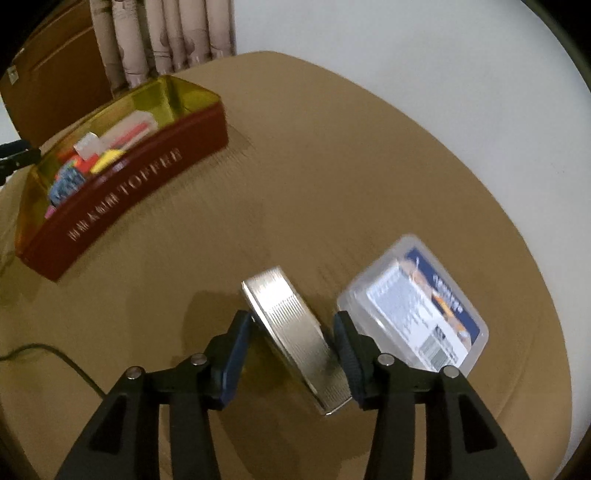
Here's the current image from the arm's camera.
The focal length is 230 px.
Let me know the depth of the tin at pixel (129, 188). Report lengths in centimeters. 15.1
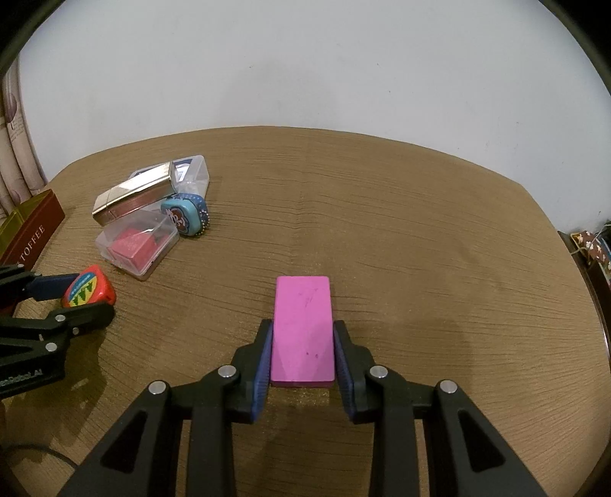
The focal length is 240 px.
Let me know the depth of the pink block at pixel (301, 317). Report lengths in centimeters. 11.5
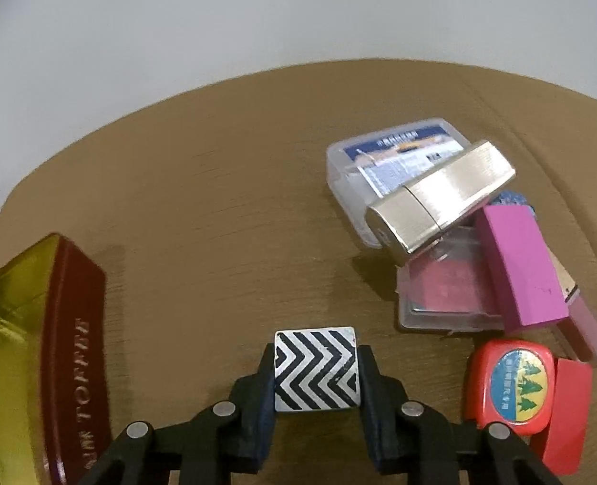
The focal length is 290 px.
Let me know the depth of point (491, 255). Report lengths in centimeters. 12.4
